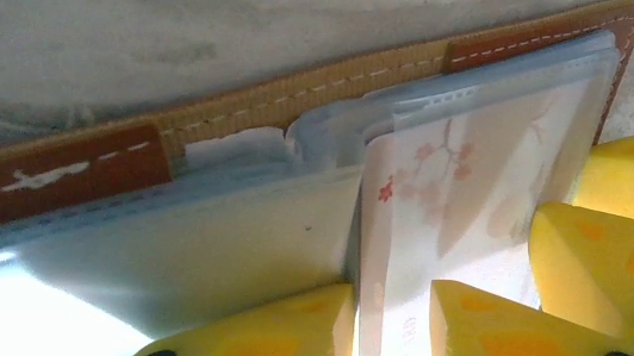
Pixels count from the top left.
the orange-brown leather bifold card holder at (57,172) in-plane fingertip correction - 3.7 centimeters left; 4.5 centimeters up
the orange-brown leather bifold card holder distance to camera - 5.1 centimeters
